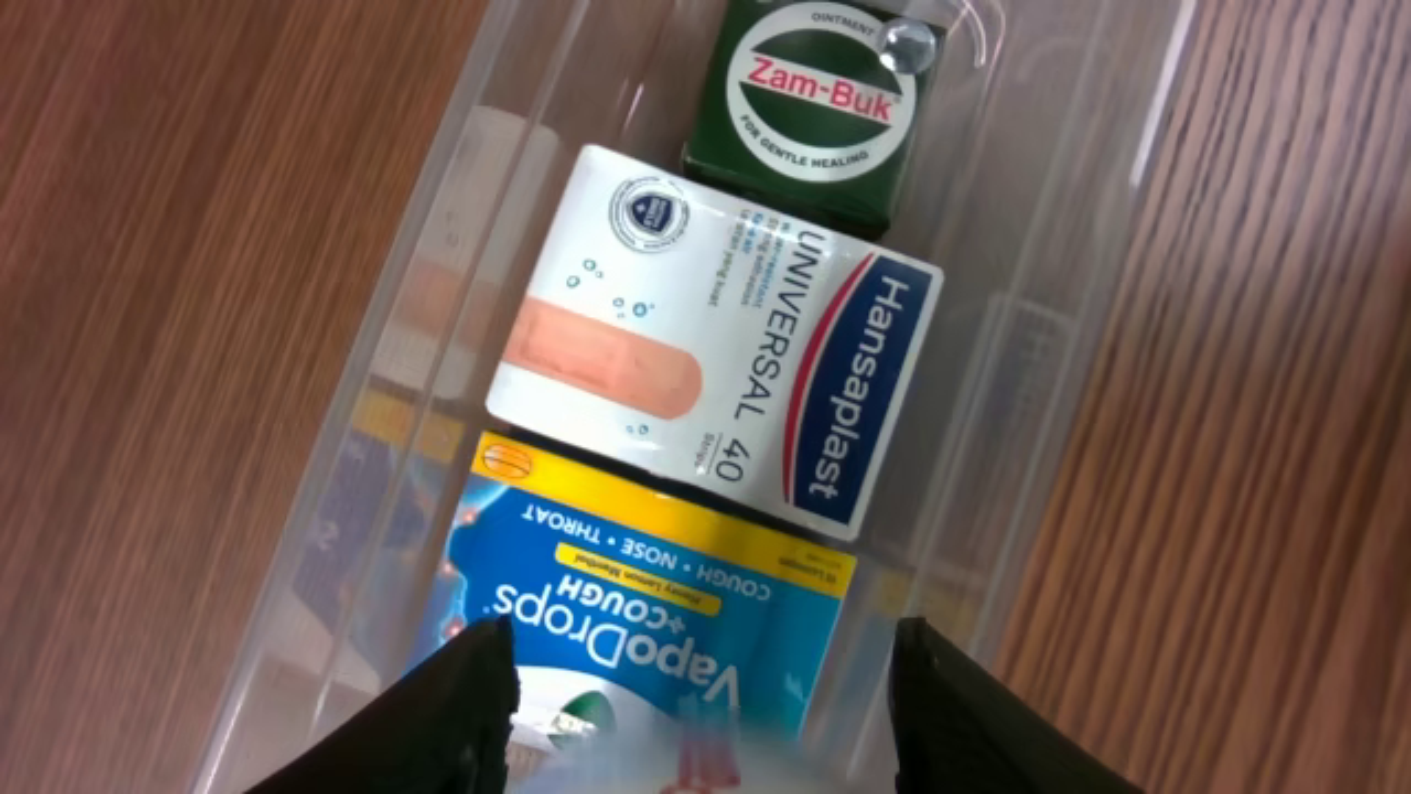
1. From the green box at pixel (x=805, y=120), how far is the white soap-type box at pixel (x=713, y=349)? In centimetres, please. Number only.
7.4
2. How wide is the white soap-type box at pixel (x=713, y=349), for grasping purposes? In centimetres, please. Number only.
10.5
